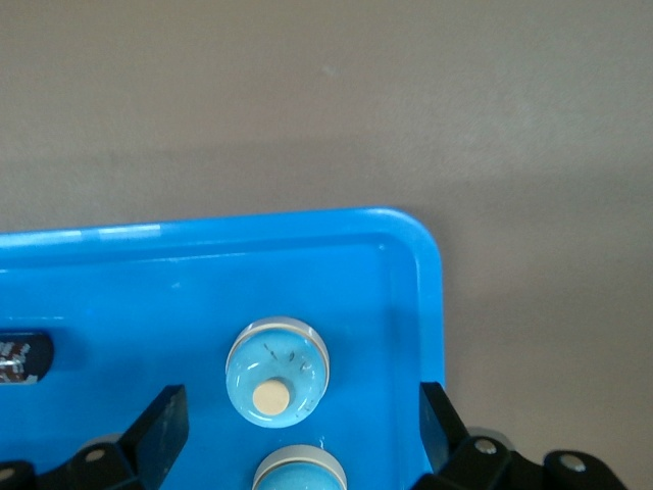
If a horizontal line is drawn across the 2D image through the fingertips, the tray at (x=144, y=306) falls above it.
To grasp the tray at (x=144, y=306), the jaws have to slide left.
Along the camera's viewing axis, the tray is 24.8cm out.
